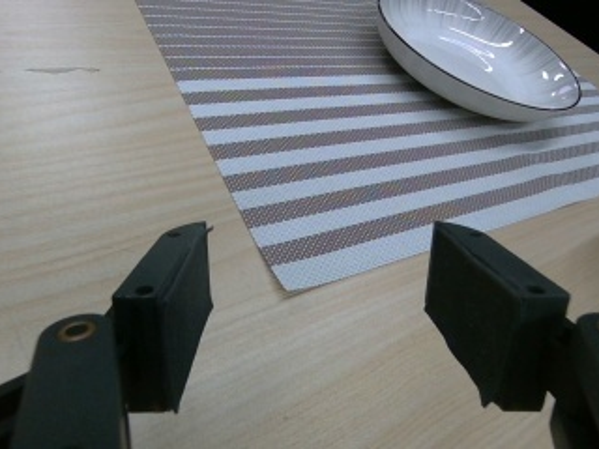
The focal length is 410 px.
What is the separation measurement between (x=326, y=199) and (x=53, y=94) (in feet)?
0.498

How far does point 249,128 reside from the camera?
0.766ft

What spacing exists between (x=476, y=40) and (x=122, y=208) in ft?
1.229

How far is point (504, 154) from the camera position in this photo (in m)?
0.299

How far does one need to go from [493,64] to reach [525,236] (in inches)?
8.47

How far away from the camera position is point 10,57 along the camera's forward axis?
0.699 ft

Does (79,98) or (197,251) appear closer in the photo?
(197,251)

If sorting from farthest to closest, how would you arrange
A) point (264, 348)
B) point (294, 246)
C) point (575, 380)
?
point (294, 246) > point (264, 348) > point (575, 380)

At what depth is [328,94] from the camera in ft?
0.922

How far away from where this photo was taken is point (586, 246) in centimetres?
26.1

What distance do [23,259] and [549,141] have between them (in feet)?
1.207

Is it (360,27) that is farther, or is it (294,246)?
(360,27)

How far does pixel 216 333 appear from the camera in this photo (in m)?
0.154

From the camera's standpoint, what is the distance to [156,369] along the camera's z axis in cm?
7.1

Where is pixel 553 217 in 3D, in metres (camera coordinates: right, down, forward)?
(0.165, -0.004, 0.268)

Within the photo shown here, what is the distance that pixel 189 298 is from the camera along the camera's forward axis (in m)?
0.084

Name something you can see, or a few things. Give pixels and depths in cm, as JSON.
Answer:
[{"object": "striped mat", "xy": [416, 141], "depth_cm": 27.6}]

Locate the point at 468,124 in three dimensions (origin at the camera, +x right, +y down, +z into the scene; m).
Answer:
(0.129, -0.076, 0.312)
